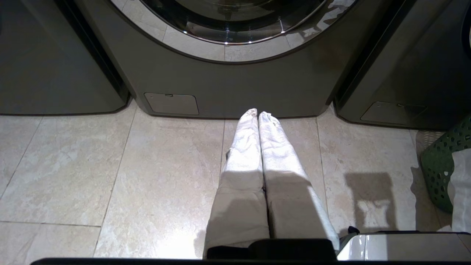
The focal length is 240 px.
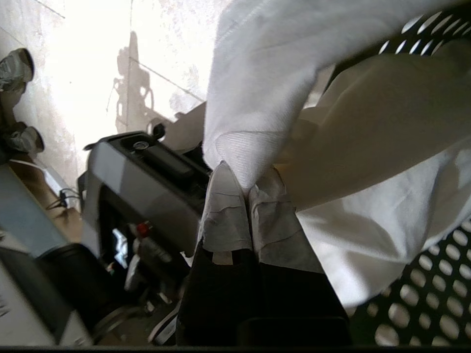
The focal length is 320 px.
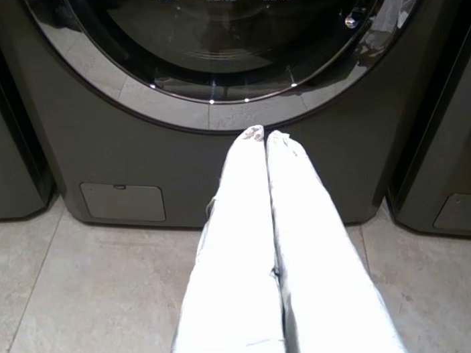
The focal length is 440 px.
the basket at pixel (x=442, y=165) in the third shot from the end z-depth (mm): 692
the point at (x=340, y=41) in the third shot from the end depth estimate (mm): 563
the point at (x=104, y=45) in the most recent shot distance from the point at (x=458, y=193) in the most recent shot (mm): 687
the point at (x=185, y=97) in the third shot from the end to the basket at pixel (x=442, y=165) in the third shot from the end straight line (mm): 785
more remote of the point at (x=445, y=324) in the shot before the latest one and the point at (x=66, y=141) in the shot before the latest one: point at (x=66, y=141) in the shot before the latest one
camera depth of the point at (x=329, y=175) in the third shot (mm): 832
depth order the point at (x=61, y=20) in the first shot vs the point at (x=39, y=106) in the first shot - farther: point at (x=39, y=106) in the first shot
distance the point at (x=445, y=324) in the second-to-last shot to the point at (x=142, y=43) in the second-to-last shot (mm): 800
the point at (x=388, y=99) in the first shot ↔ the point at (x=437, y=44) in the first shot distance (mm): 206
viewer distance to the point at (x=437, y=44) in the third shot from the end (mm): 539
